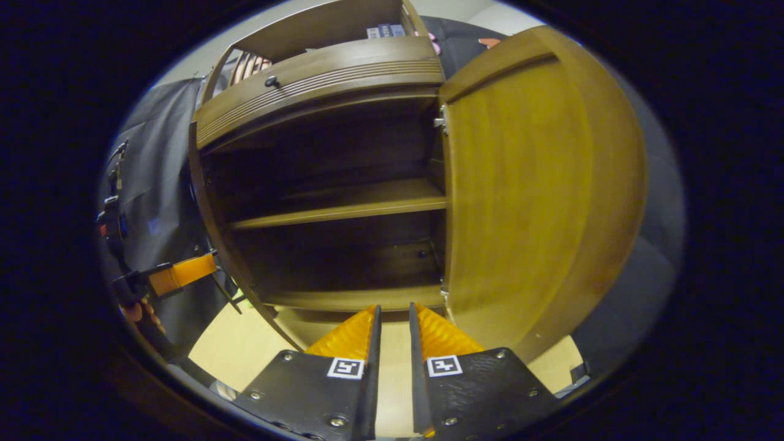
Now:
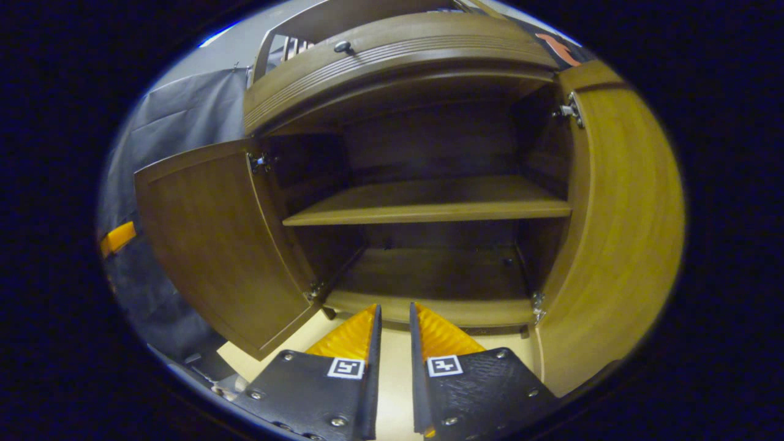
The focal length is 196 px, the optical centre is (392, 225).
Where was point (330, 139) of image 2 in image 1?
[264, 152]
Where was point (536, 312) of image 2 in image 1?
[444, 294]
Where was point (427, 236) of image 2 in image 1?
[350, 236]
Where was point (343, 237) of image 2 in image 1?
[276, 241]
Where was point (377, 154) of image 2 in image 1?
[303, 164]
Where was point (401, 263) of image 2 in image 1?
[329, 261]
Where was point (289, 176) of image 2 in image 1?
[230, 187]
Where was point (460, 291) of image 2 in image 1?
[380, 281]
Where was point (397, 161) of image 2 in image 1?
[320, 170]
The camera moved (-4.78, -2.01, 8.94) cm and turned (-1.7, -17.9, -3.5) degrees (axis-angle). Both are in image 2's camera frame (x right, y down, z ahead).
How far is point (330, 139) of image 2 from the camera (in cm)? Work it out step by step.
Same point in image 1: (264, 152)
Lens distortion: too large to triangulate
Depth by eye ~ 51.6 cm
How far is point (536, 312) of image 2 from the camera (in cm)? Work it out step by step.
Same point in image 1: (444, 294)
Lens distortion: too large to triangulate
Depth by eye ~ 27.3 cm
